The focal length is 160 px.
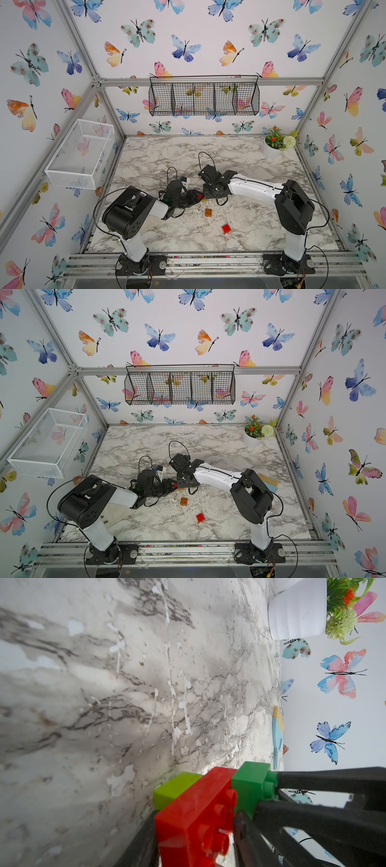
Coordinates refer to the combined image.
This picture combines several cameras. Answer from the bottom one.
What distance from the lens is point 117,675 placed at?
0.263 ft

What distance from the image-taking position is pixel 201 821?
0.07 metres

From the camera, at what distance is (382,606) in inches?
19.47

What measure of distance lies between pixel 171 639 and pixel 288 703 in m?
0.66

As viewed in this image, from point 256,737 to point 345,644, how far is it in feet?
1.81

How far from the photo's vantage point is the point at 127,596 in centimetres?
8.6

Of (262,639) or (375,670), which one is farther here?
(375,670)

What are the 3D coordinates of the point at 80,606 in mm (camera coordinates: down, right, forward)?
(-45, -46, 68)

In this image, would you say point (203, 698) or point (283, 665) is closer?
point (203, 698)

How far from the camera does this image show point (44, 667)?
0.06m

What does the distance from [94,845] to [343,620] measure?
1.836ft

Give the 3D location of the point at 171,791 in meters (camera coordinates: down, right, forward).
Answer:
(0.035, -0.011, 0.086)

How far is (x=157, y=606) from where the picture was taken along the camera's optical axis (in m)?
0.10

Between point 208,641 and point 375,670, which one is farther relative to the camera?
point 375,670

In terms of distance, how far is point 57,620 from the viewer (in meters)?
0.06

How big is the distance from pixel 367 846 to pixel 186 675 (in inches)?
5.42

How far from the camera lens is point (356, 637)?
0.53m
